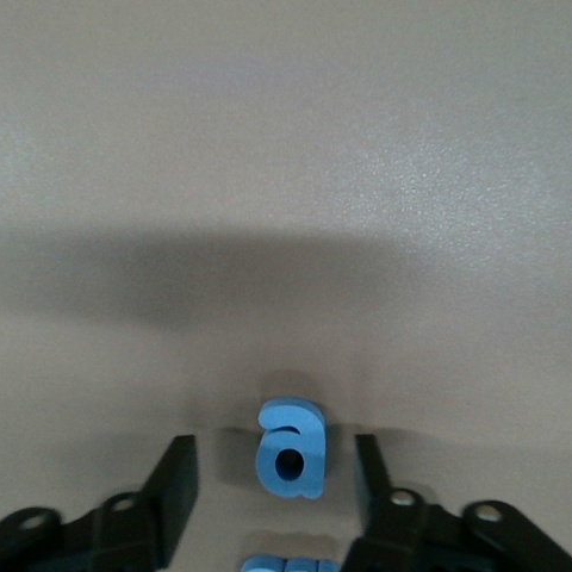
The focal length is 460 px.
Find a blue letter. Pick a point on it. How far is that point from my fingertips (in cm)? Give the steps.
Where the fingertips would meet: pixel (275, 455), depth ≈ 16.4 cm
Blue letter: pixel (291, 459), depth ≈ 16.0 cm
Ahead = object depth − fingertip depth = 16.0 − 16.4 = -0.4 cm
Right of the fingertips ≈ 0.6 cm
Down from the fingertips ≈ 0.0 cm
Straight-line distance = √(ahead² + right² + down²) = √((-0.4)² + 0.6² + 0.0²) = 0.7 cm
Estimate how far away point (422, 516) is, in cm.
10.7
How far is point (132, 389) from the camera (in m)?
0.159
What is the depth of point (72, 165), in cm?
15.2
